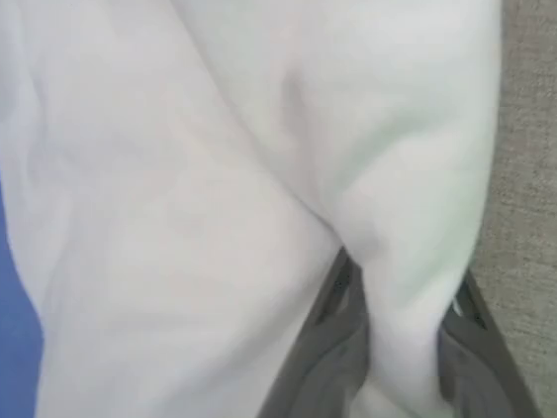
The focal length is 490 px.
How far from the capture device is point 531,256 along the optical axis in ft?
0.358

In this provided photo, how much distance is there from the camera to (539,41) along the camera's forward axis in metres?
0.114

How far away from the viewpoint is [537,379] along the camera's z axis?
10.6cm

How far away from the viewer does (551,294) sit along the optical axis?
4.18 inches
